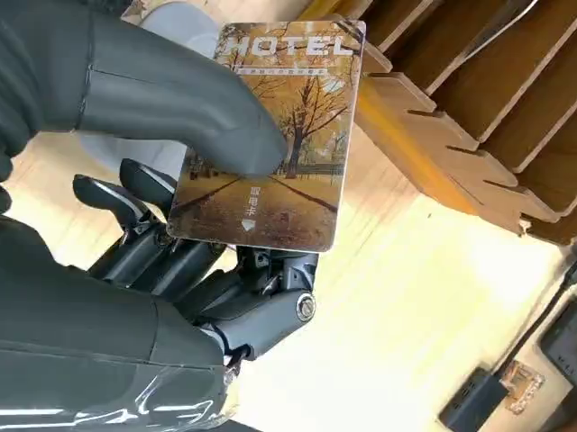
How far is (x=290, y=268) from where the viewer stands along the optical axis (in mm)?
126

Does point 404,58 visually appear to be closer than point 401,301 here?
Yes

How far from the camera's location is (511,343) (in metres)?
0.411

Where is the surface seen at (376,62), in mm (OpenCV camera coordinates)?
(37, -65, 165)

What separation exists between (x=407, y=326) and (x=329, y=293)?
0.093m

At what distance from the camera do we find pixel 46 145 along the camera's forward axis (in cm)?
19.3

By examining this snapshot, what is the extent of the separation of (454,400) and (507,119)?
0.311 m

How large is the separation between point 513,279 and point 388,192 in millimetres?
188

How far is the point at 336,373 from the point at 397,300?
7.7 centimetres

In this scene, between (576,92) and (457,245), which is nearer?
(576,92)

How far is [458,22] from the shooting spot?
18.1 centimetres

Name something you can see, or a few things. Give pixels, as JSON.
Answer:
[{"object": "hotel card", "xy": [308, 157]}]

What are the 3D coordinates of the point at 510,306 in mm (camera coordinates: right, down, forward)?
(221, 90, 389)

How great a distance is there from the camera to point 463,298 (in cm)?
35.5

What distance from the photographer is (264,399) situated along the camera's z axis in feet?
0.945

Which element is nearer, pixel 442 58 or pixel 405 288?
pixel 442 58

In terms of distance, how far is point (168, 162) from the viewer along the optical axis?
195 mm

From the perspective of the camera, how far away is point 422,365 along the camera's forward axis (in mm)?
358
